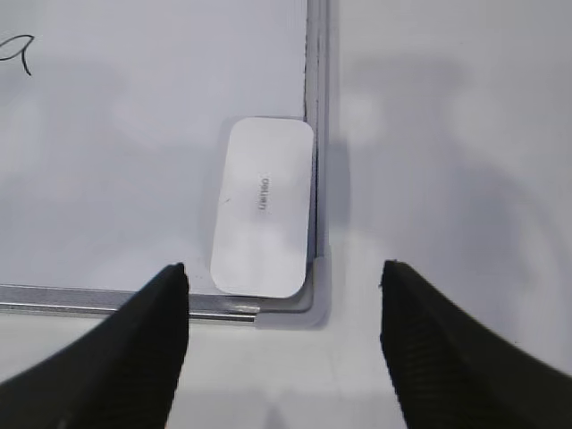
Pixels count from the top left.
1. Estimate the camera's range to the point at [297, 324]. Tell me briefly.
285mm or so.
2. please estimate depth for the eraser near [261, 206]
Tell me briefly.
Approximately 290mm.
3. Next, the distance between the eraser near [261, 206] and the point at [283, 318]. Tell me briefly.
roughly 75mm
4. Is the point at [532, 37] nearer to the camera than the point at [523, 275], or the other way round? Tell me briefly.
Should be the point at [523, 275].
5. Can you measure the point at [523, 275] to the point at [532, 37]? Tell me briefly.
Around 225mm, point to point.
